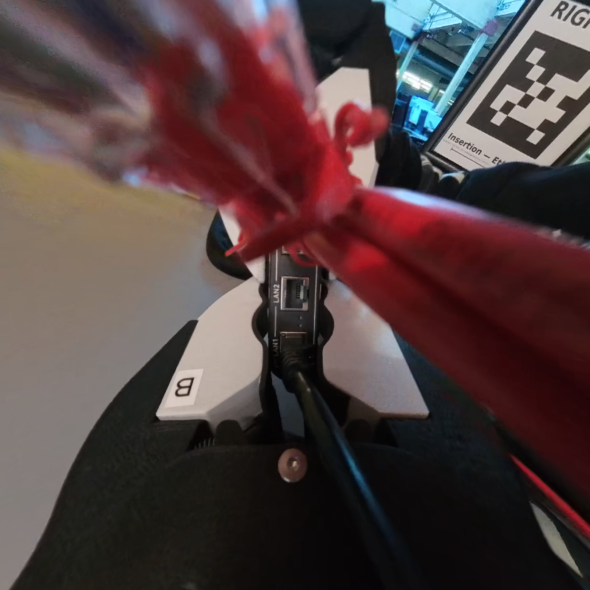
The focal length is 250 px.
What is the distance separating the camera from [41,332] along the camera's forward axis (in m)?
0.15

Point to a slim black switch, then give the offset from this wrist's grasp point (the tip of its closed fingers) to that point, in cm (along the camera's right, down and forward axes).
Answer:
(293, 322), offset (0.0, 2.2, -3.7)

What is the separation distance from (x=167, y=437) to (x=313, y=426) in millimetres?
35

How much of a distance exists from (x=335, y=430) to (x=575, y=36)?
2.403 ft

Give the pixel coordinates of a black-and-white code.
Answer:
(526,80)

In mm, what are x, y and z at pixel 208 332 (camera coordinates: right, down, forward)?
(-31, 13, 88)

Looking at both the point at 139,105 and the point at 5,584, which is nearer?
the point at 139,105

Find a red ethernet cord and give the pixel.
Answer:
(447, 303)

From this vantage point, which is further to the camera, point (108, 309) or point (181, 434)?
point (108, 309)

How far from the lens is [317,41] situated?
10.5cm

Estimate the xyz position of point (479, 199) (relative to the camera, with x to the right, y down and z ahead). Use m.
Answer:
(0.208, -0.108, 0.279)

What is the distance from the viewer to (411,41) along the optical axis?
14.146 ft

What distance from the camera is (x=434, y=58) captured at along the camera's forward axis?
14.030ft

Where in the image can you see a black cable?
[325,431]

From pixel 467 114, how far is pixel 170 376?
2.279 ft

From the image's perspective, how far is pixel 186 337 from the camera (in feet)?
0.28

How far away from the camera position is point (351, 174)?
0.251 feet

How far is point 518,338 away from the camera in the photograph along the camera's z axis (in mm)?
35

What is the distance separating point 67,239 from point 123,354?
0.419 feet

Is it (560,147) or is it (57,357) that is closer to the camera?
(57,357)

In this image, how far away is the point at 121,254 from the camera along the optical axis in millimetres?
216
